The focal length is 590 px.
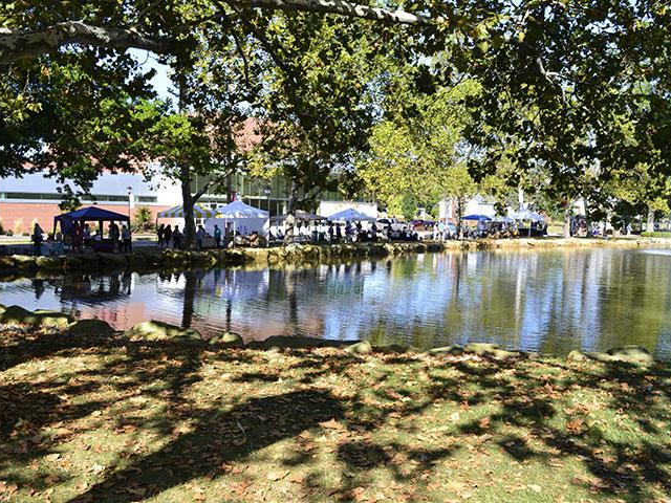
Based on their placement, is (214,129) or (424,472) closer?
(424,472)

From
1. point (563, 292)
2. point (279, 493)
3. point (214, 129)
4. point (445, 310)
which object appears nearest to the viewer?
point (279, 493)

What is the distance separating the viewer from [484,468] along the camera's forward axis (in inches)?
180

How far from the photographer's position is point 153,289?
18.9 m

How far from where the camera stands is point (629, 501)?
4.17m

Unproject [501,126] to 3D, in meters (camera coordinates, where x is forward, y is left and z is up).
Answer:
(9.78, -2.75, 2.07)

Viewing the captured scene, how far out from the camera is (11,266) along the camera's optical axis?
21.3m

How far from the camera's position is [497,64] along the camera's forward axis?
911cm

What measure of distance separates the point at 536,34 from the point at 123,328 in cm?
990

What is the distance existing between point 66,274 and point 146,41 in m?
18.4

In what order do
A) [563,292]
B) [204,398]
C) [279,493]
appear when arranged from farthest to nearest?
[563,292]
[204,398]
[279,493]

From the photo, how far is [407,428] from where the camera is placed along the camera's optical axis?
17.2 feet

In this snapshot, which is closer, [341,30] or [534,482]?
[534,482]

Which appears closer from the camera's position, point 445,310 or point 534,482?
point 534,482

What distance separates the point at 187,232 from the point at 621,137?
2418 cm

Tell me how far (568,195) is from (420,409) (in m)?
5.25

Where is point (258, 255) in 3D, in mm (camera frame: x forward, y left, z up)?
(29259, 3821, -183)

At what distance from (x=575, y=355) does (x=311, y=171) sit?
175 inches

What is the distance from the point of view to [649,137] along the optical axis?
806 cm

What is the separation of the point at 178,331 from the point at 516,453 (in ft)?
20.9

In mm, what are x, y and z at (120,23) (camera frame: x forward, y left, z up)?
(8143, 2974, 3147)

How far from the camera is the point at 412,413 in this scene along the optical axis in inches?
220

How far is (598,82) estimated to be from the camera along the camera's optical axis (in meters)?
8.08
